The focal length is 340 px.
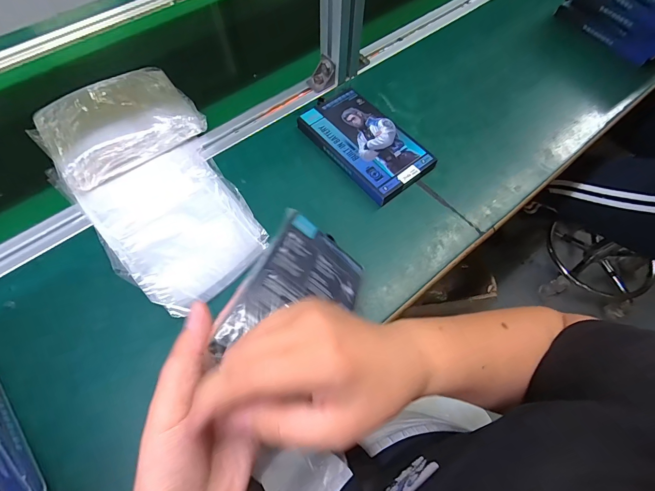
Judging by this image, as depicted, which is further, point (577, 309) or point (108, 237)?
point (577, 309)

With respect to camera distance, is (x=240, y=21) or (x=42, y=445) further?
(x=240, y=21)

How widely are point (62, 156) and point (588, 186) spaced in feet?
3.070

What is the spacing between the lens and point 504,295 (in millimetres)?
1295

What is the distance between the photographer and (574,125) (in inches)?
19.03

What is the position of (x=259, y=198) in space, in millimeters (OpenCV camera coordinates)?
(-83, -57, 414)

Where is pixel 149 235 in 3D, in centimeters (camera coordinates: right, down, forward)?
(-19.8, -1.1, 37.8)

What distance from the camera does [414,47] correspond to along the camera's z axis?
56.0 centimetres

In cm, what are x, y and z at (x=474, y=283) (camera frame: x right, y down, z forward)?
(34.5, 8.9, 79.5)

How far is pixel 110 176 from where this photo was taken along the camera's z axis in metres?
0.410

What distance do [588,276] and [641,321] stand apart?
181mm

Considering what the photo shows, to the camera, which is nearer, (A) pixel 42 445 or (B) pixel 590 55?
(A) pixel 42 445

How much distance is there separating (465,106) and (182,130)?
1.283 ft

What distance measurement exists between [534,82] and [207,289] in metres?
0.559

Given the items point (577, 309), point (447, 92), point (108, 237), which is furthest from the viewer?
point (577, 309)

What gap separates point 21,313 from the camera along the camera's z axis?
34.8 centimetres

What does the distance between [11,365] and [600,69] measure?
857 mm

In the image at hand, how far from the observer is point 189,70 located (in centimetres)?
80.1

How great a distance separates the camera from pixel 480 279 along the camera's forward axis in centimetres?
79.4

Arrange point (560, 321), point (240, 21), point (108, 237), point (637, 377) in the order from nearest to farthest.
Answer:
point (637, 377)
point (560, 321)
point (108, 237)
point (240, 21)

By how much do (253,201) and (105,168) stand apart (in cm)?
17.6

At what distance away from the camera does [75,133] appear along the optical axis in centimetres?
39.4

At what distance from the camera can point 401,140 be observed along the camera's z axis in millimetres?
434
